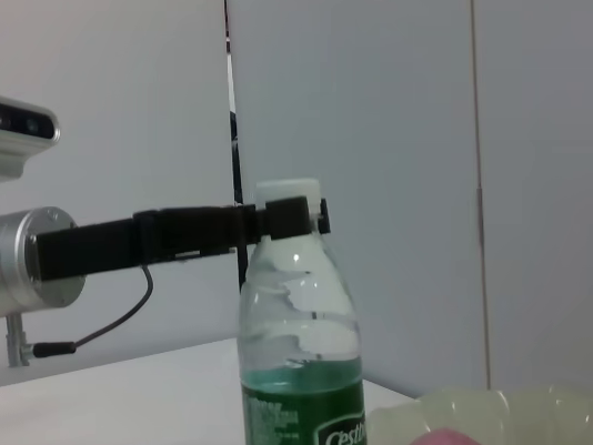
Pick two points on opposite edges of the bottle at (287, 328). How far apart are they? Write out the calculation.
Real size ≈ 5.5 cm
Endpoints: (239, 332), (357, 324)
Size in the image = √((357 − 239)² + (332 − 324)²) = 118 px
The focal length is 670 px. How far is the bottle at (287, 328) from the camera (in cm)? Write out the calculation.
Distance from the camera = focal length × real size ÷ size in the image = 670 × 5.5 ÷ 118 = 31.2 cm
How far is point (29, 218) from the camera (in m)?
0.344
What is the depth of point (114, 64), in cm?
81.4
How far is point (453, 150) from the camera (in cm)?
57.8
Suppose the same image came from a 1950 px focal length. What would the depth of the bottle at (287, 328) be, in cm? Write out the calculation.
Distance from the camera = focal length × real size ÷ size in the image = 1950 × 5.5 ÷ 118 = 90.9 cm
